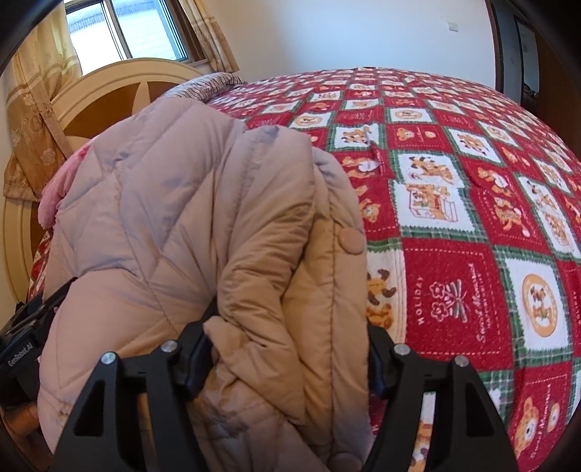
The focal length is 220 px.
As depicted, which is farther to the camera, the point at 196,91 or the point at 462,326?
the point at 196,91

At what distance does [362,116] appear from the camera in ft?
1.083

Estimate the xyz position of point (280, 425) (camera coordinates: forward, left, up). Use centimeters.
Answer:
(6.2, 0.1, -6.5)

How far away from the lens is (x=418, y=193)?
0.176 metres

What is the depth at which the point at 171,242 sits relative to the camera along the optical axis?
0.366 ft

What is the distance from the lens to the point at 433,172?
0.190 metres

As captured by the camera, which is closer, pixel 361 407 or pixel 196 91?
pixel 361 407

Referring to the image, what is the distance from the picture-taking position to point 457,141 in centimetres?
21.8

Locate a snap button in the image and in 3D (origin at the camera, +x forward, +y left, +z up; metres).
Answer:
[350, 240], at (0.098, -0.031, 0.003)

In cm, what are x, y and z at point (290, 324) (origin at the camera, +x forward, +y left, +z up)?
(8.7, -0.3, -3.1)

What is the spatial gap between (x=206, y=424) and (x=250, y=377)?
0.095 ft

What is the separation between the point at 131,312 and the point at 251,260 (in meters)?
0.070

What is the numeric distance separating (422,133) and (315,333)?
0.323m

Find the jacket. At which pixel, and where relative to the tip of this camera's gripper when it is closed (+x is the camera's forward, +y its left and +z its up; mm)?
[203, 232], offset (-14, 44, 45)

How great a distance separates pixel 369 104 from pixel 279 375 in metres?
0.490

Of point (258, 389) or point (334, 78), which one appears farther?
point (334, 78)

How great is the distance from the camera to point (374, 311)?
125 millimetres

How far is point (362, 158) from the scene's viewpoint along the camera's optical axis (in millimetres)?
239

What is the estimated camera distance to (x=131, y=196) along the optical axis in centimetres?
11.2
